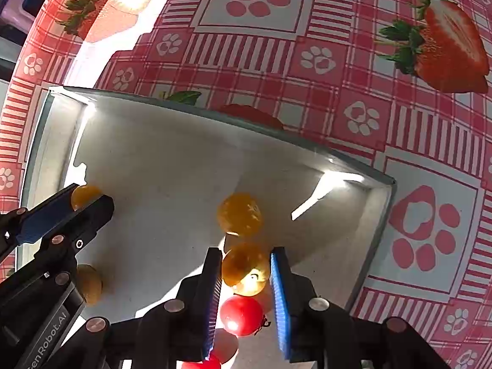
To fit around the yellow-orange round fruit at (240, 218), the fingers should spread 2.0 centimetres.
The camera is separated from the red tomato at (242, 315) by 11.3 centimetres.
In camera coordinates, the yellow-orange round fruit at (240, 218) has a depth of 11.6 centimetres.
